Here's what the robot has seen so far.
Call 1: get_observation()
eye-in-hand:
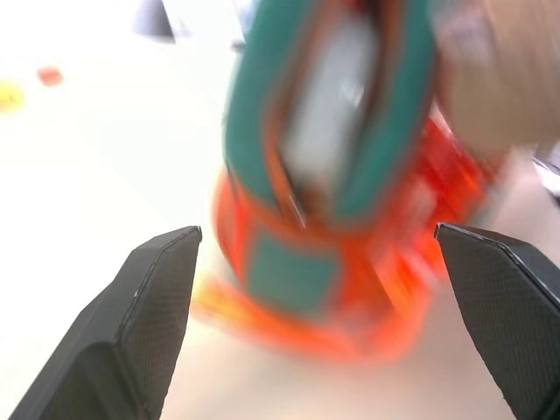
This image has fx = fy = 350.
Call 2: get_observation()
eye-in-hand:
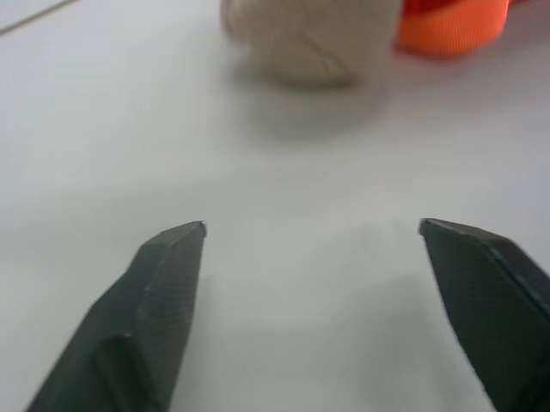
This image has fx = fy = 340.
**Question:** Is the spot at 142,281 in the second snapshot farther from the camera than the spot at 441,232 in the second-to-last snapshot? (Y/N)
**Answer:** N

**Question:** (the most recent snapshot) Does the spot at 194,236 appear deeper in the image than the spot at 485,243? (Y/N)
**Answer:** Y

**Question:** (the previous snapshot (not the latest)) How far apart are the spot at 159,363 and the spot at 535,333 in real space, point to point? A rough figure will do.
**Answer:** 7 centimetres

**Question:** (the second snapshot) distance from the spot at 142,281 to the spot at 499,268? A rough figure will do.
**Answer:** 7 centimetres

